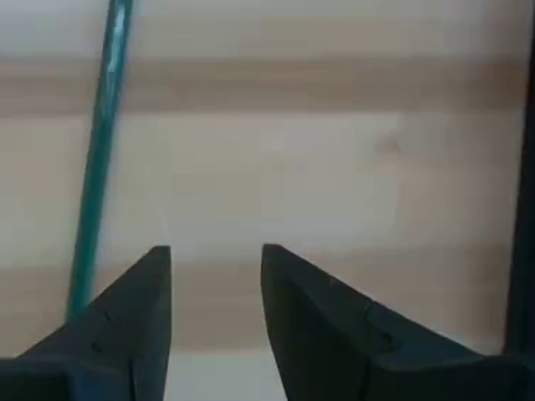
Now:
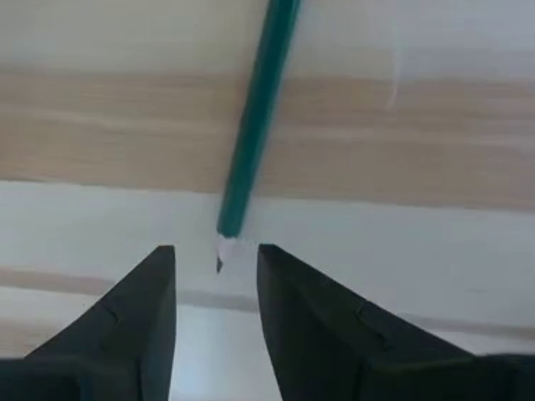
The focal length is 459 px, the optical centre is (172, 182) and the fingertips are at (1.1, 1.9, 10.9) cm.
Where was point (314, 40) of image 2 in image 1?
[112, 239]
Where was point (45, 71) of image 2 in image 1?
out of view
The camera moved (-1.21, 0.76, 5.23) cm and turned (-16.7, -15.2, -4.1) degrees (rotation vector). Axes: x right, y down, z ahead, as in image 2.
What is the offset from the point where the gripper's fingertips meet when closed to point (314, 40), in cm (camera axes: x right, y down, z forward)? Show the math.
In image 1: (112, 239)
Lens distortion: small
Corrected for the turn = (112, 239) rotated by (16.7, 15.2, 4.1) degrees = (236, 103)
Disparity in x = 236 − 314 = -78 px
Pixels from centre = 236 − 172 = 64 px
Depth = (focal length × move right − pixels from centre × move ahead) ÷ disparity = (459 × (-1.21) − 64 × 5.23) ÷ (-78) = (-555.39 − 334.72) ÷ (-78) = -890.11 ÷ (-78) = 11.4 cm
Right of the camera = (x − centre x) × depth ÷ focal length = (314 − 172) × 11.4 ÷ 459 = 3.5 cm
Down from the camera = (y − centre y) × depth ÷ focal length = (40 − 182) × 11.4 ÷ 459 = -3.5 cm
Offset = (right, down, depth) − fingertips = (3.5, -3.5, 11.4) − (1.1, 1.9, 10.9) = (2.4, -5.4, 0.5) cm
Between the fingers? no
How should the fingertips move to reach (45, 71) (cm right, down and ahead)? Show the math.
In image 1: out of view, so can't triangulate
Depth ≈ 13.0 cm
Right of the camera = (x − centre x) × depth ÷ focal length = (45 − 172) × 13.0 ÷ 459 = -3.6 cm
Down from the camera = (y − centre y) × depth ÷ focal length = (71 − 182) × 13.0 ÷ 459 = -3.1 cm
Offset = (right, down, depth) − fingertips = (-3.6, -3.1, 13.0) − (1.1, 1.9, 10.9) = (-4.7, -5.0, 2.1) cm
Between the fingers? no
